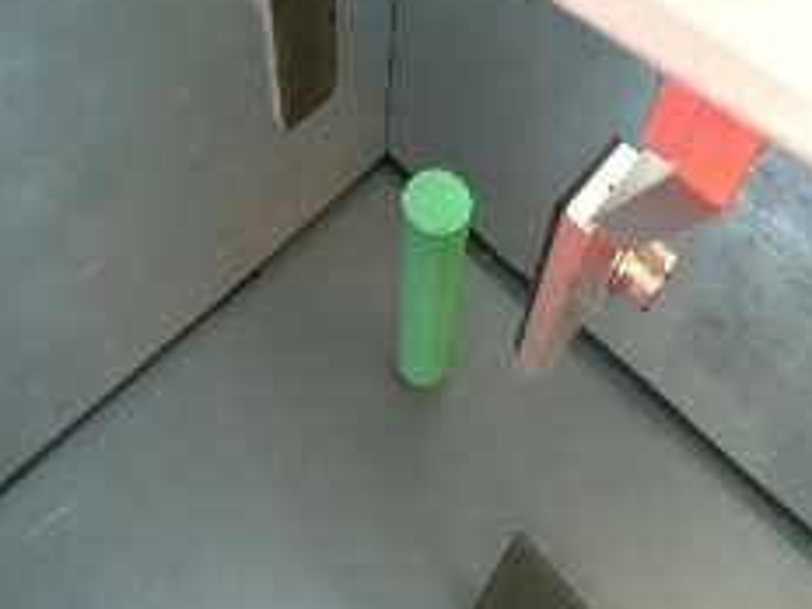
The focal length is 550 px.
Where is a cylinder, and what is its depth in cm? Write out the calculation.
Pixel: (435, 201)
Endpoints: (400, 275), (460, 278)
Size in pixels = √((460 − 400)² + (278 − 275)²) = 60 px
True size ≈ 2.9 cm
Distance = focal length × true size ÷ size in pixels = 550 × 2.9 ÷ 60 = 26.6 cm
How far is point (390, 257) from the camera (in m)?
0.38
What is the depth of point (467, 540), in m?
0.29
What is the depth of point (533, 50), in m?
0.35
